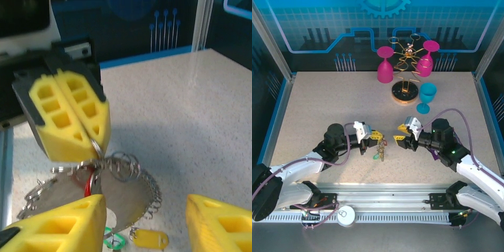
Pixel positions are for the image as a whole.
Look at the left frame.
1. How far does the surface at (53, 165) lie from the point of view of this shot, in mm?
About 397 mm
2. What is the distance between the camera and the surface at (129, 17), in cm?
About 69.8 cm
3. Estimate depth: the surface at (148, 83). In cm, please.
About 61.3 cm
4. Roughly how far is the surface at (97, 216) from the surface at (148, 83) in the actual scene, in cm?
About 56.2 cm
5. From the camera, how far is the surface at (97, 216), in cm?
About 7.9 cm
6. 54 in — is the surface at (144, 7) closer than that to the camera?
Yes
